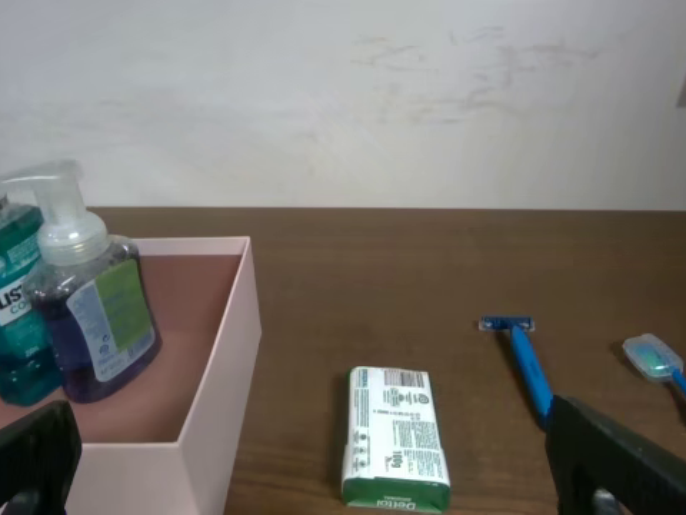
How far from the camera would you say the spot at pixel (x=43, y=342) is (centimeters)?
It's 30.7 cm away.
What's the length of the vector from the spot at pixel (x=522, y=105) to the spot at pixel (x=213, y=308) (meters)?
That's roughly 0.429 m.
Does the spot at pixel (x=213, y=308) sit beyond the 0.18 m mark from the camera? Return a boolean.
True
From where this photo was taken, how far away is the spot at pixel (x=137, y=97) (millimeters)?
571 mm or so.
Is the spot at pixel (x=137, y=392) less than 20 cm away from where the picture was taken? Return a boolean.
False
